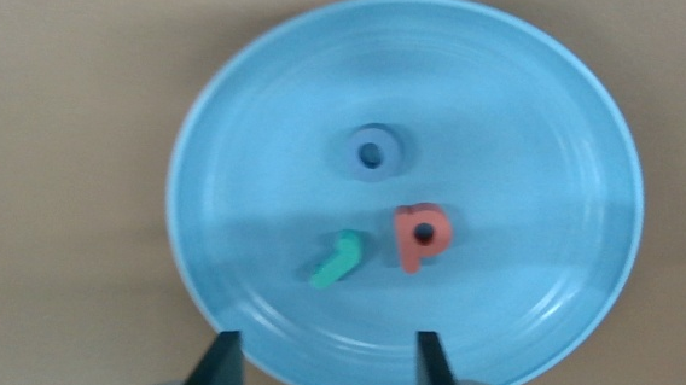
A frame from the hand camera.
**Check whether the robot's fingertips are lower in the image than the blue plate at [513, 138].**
yes

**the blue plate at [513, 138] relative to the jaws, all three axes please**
7.6 cm to the right, then 7.5 cm up, then 4.0 cm forward

